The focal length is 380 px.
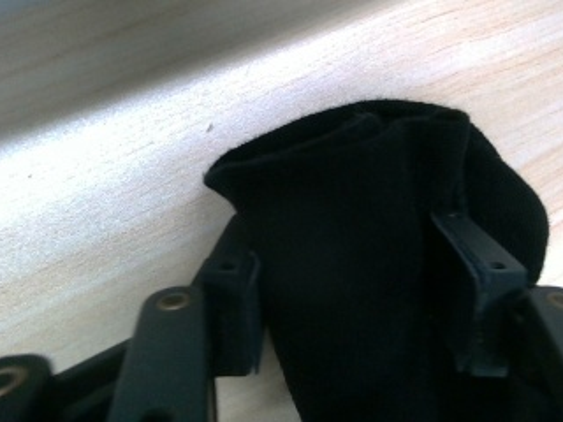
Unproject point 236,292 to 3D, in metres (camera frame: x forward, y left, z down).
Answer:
(0.073, 0.008, 0.015)

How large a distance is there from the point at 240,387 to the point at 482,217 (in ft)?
0.28

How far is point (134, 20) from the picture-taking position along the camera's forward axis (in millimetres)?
99

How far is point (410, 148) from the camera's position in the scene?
90 millimetres

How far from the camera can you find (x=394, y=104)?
0.362 feet

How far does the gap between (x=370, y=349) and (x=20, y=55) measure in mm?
109

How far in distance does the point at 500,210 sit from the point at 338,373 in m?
0.06

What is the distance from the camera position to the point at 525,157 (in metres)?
0.13

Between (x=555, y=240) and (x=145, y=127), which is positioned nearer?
(x=145, y=127)

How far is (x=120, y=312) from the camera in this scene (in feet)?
0.34

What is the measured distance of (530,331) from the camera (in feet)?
0.21

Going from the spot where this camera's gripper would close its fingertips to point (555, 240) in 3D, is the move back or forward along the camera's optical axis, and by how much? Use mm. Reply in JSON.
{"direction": "forward", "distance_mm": 23}

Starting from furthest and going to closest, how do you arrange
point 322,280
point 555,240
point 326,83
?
point 555,240
point 326,83
point 322,280

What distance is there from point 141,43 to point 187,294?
0.07m

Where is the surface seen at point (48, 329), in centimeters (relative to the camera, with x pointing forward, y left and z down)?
(10.2, 6.0, 3.1)

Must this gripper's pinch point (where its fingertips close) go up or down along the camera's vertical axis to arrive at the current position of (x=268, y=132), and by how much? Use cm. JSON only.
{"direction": "up", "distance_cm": 2.8}

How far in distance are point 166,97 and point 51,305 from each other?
0.200 feet

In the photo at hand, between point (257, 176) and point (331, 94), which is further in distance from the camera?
point (331, 94)

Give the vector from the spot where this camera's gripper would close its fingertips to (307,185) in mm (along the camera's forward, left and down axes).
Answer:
(-26, 13, -12)

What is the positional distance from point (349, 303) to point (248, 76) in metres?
0.07

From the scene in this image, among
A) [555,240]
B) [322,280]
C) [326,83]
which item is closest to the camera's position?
[322,280]

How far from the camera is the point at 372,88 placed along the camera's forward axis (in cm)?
11.4

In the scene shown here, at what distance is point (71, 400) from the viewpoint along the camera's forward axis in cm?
6.0

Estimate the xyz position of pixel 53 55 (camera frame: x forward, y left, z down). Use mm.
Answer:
(96, 55, -38)

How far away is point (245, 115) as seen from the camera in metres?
0.11

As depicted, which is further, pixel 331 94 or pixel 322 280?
pixel 331 94

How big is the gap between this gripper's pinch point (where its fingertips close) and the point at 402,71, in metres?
0.05
